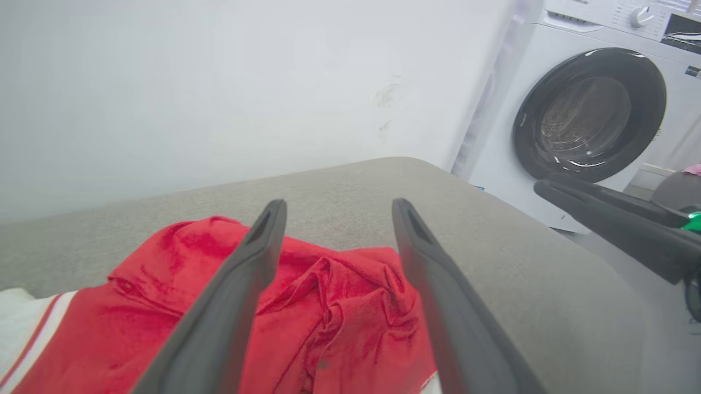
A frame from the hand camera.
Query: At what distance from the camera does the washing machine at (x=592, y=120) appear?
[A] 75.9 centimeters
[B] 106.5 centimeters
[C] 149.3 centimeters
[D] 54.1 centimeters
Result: A
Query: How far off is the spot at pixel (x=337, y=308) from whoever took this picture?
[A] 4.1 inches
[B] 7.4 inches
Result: B
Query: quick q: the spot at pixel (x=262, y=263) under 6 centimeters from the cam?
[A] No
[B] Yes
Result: A
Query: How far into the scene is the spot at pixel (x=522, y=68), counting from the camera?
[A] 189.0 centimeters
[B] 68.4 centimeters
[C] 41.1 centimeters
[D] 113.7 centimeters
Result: B
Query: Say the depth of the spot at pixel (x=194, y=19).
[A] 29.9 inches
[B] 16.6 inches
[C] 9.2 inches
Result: B
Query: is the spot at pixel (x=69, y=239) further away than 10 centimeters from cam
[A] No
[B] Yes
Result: B
